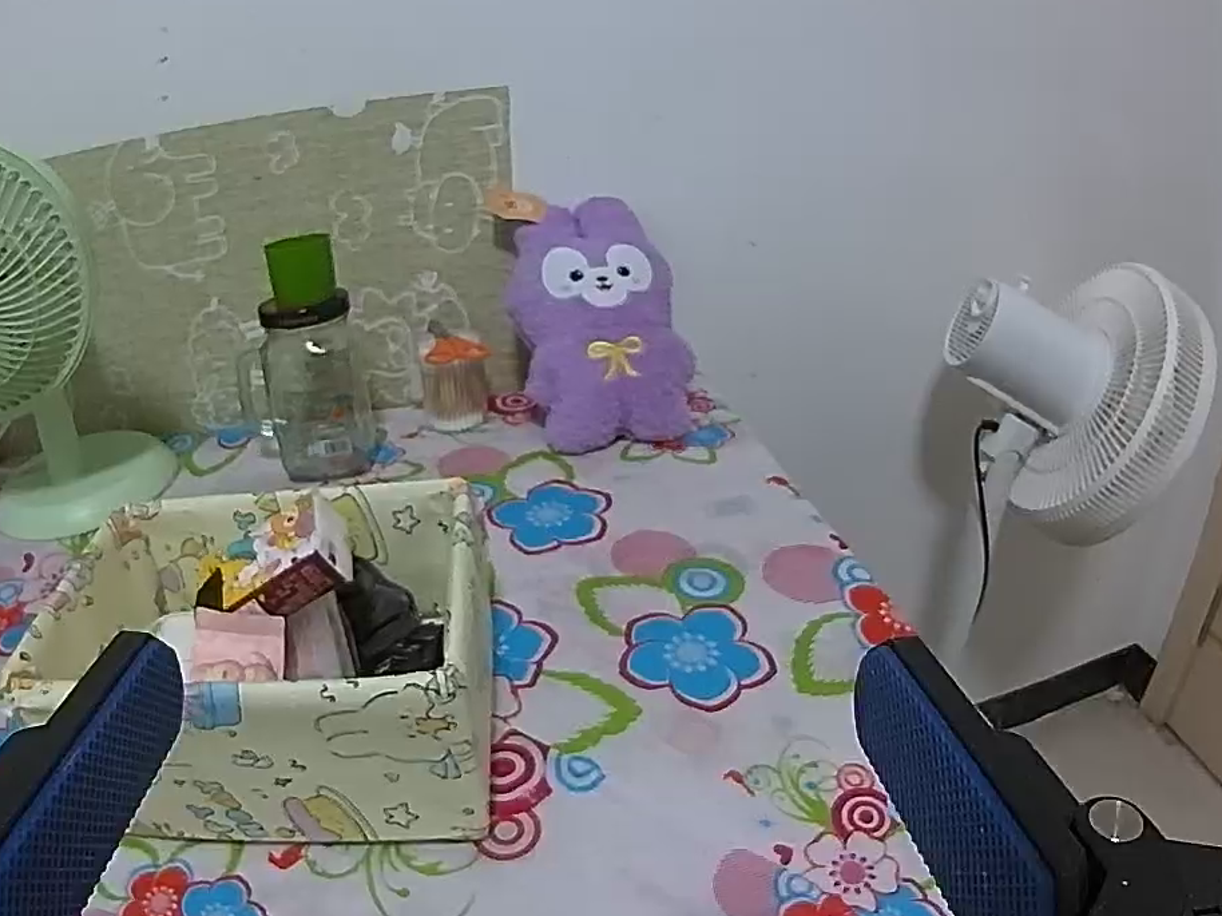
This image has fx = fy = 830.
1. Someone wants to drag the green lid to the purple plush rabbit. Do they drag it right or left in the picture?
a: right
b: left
a: right
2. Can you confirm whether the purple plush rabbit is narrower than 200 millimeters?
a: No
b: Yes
b: Yes
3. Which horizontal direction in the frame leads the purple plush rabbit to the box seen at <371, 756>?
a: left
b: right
a: left
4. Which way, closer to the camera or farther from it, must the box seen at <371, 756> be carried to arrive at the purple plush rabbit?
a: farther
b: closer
a: farther
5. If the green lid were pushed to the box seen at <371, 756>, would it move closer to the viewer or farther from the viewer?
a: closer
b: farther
a: closer
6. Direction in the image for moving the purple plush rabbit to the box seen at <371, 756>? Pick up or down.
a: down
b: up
a: down
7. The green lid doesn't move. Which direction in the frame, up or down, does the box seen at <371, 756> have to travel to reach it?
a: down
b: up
b: up
